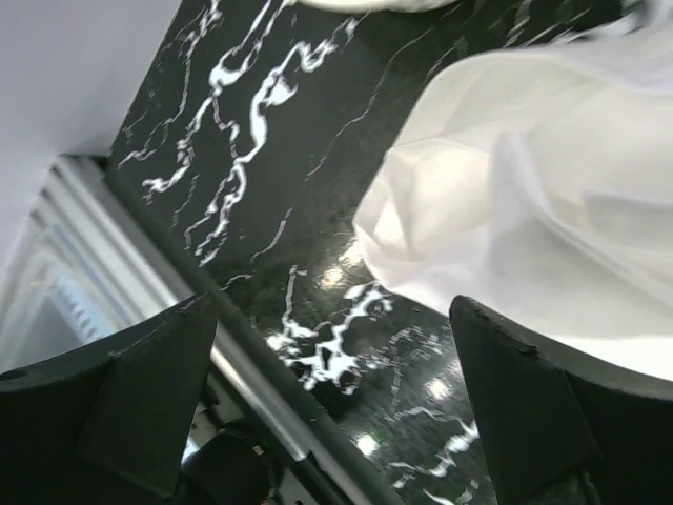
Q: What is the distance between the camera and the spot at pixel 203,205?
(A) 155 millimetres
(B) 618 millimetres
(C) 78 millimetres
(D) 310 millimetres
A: D
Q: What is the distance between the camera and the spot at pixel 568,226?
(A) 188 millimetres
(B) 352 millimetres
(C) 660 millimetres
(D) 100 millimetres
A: A
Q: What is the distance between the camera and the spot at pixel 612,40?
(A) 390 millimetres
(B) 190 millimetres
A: B
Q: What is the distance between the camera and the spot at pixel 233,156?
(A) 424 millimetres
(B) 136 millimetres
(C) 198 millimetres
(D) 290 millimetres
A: D
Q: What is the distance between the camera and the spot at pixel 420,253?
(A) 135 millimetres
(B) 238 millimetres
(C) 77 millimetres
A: B
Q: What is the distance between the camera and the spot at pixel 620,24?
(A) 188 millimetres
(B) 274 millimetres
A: A
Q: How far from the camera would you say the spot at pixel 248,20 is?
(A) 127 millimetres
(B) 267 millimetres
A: B
